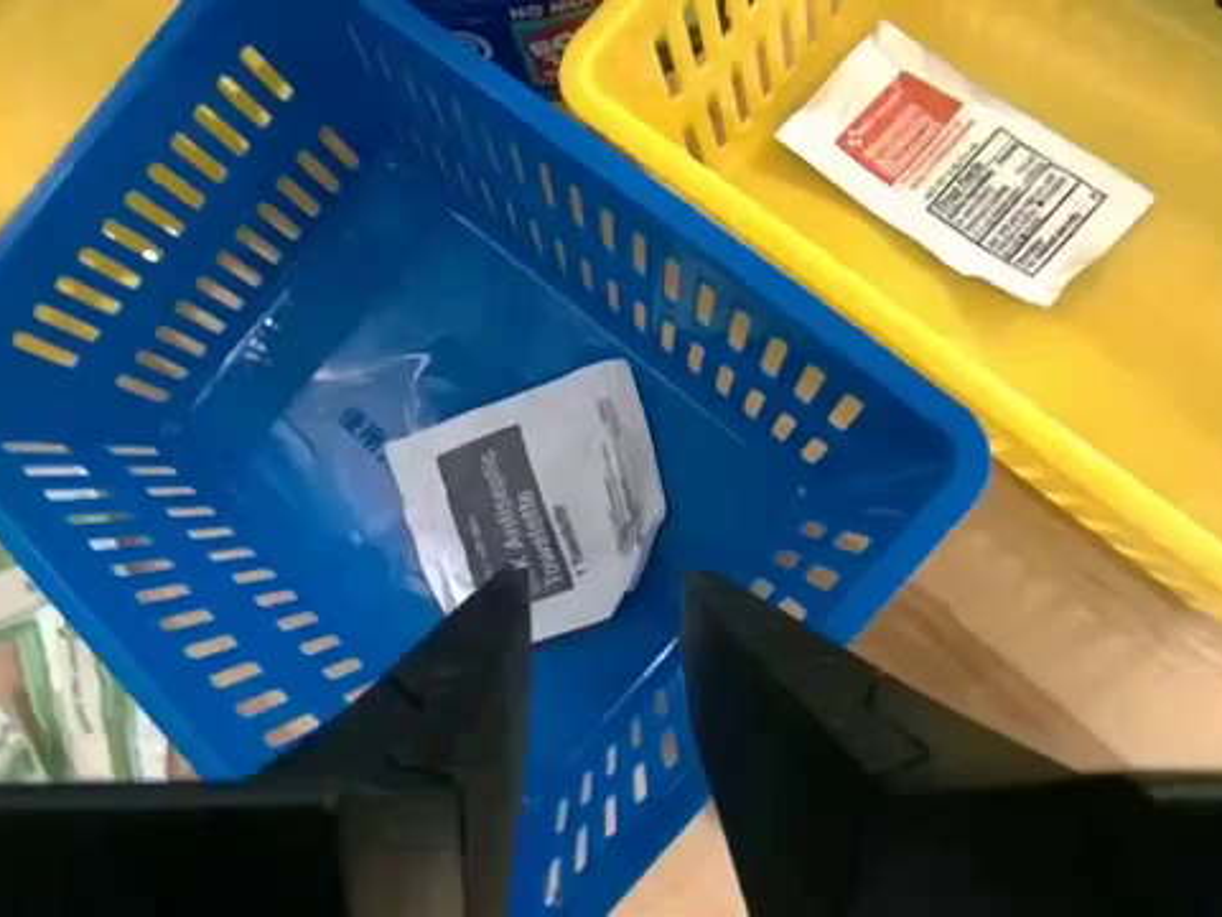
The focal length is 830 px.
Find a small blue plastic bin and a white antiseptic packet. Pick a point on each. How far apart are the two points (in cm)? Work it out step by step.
Small blue plastic bin: pixel (332, 243), depth ≈ 19.3 cm
White antiseptic packet: pixel (999, 194), depth ≈ 16.0 cm
Offset across the image ≈ 13.9 cm
Depth offset = 19.3 - 16.0 = 3.3 cm
Distance = √(offset across the image² + depth offset²) = √(13.9² + 3.3²) = 14.3 cm
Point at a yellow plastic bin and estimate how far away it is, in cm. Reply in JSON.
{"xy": [1146, 390], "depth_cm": 15.1}
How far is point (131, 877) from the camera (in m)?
0.035
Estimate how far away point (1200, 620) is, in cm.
14.7
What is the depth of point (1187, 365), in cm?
15.0
